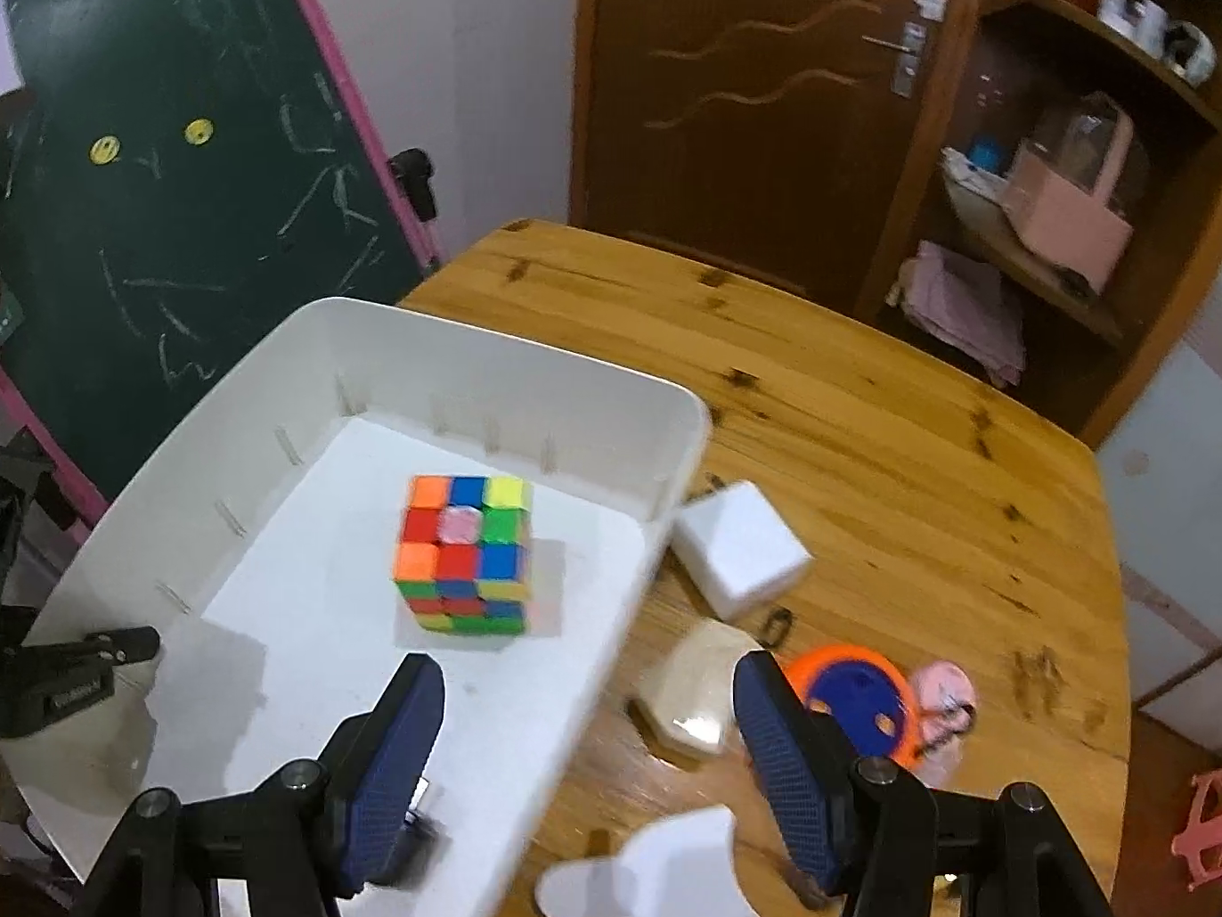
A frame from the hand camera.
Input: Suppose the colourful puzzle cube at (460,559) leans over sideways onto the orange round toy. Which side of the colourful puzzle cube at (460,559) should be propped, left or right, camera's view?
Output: right
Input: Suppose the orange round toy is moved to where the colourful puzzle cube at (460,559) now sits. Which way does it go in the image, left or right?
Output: left
